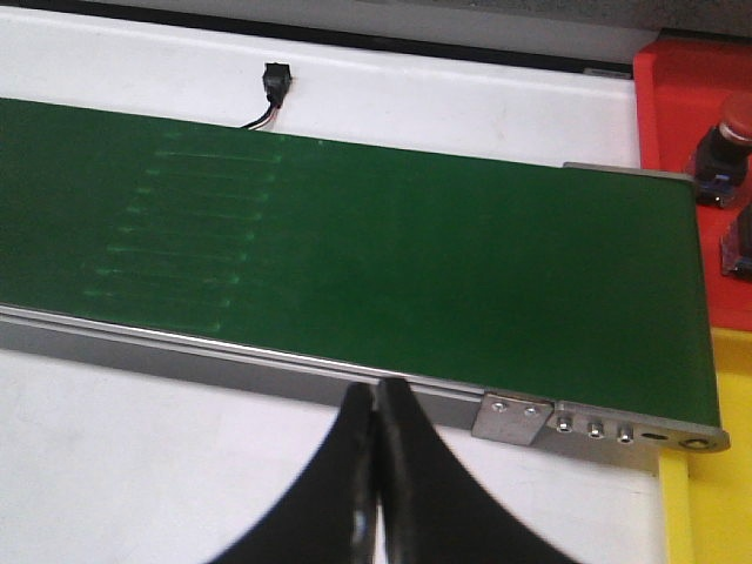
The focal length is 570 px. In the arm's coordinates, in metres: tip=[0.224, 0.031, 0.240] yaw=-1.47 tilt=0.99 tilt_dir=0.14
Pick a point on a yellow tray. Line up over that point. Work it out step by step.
Yellow tray: at (711, 505)
Where the gripper would land: below the image
Offset right in the image ≈ 0.163 m
Offset up in the image ≈ 0.034 m
Image right, in the arm's axes = (cos(yaw), sin(yaw)) = (cos(-1.47), sin(-1.47)) = (0.101, -0.995)
Image up, in the arm's axes = (-sin(yaw), cos(yaw)) = (0.995, 0.101)
Move = offset right * image right + offset up * image up = 0.163 * (0.101, -0.995) + 0.034 * (0.995, 0.101) = (0.050, -0.159) m
Goal = tip + move = (0.224, 0.031) + (0.050, -0.159) = (0.274, -0.128) m
Length of the move = sqrt(0.050^2 + (-0.159)^2) = 0.167 m
Lined up to begin with (within 0.02 m)? 0.167 >= 0.02, so no
